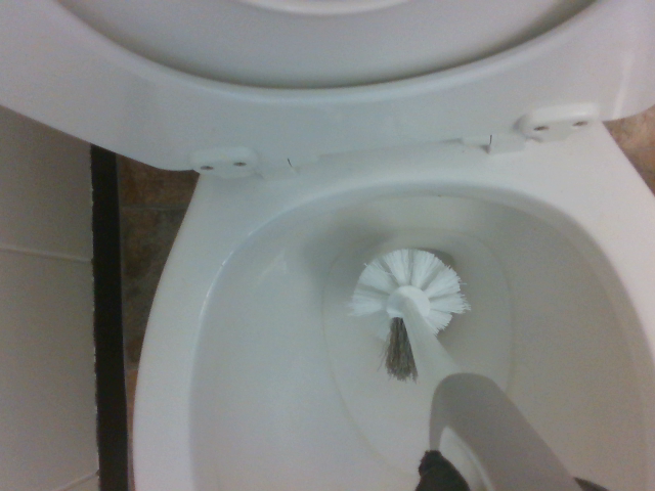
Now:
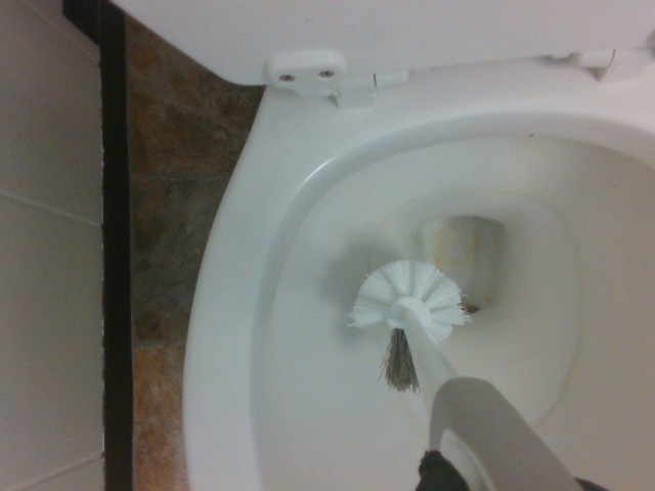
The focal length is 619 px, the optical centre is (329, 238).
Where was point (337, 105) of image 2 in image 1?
[265, 181]
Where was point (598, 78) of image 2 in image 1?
[487, 151]
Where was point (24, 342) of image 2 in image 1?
[17, 376]
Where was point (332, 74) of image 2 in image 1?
[244, 164]
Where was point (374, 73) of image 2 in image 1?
[285, 159]
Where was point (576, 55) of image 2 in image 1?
[461, 139]
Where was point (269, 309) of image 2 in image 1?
[212, 358]
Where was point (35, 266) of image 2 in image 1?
[26, 306]
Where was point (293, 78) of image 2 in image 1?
[211, 167]
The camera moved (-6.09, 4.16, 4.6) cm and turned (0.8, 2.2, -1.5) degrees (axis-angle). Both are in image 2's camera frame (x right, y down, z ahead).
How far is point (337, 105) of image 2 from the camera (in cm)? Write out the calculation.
In image 1: (265, 181)
Lens distortion: small
Corrected for the turn = (265, 181) rotated by (-0.8, -2.2, 1.5) degrees = (242, 187)
Shift in x = 242 - 337 = -95 px
Pixels from centre = 242 - 329 = -87 px
Depth = (focal length * move right - pixels from centre * move ahead) / shift = (619 * (-6.09) - (-87) * 4.6) / (-95) = (-3769.71 - (-400.2)) / (-95) = -3369.51 / (-95) = 35.5 cm
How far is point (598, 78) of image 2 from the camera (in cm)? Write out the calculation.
In image 1: (487, 151)
Lens distortion: small
Corrected for the turn = (487, 151) rotated by (-0.8, -2.2, 1.5) degrees = (464, 164)
Shift in x = 464 - 598 = -134 px
Pixels from centre = 464 - 329 = 135 px
Depth = (focal length * move right - pixels from centre * move ahead) / shift = (619 * (-6.09) - 135 * 4.6) / (-134) = (-3769.71 - 621) / (-134) = -4390.71 / (-134) = 32.8 cm
